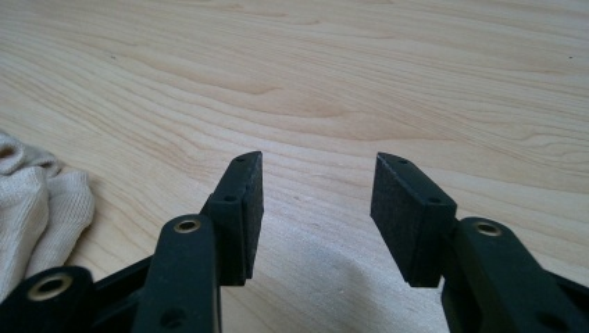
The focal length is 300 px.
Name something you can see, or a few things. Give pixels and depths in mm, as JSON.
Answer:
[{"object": "cloth", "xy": [35, 208], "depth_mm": 131}]

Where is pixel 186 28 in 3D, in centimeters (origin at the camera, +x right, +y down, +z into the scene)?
(-9.2, -11.9, 25.9)

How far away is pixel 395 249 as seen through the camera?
86mm

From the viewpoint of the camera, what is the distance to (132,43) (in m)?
0.246

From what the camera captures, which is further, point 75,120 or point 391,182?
point 75,120

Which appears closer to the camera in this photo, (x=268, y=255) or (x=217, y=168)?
(x=268, y=255)

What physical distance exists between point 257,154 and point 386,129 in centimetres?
9.7

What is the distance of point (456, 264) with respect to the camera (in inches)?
2.65

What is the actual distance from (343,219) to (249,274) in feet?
0.214

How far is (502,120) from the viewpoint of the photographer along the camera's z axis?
0.568 ft

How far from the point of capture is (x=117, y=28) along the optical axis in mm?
265

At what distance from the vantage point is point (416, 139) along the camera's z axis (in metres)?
0.165

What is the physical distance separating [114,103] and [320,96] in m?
0.134

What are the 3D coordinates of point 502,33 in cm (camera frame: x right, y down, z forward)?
(16.3, -10.4, 23.5)

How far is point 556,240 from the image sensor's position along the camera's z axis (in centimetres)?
12.5

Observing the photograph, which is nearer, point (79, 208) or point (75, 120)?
point (79, 208)

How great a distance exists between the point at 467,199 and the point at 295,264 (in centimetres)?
8.6

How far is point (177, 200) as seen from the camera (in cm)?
14.6
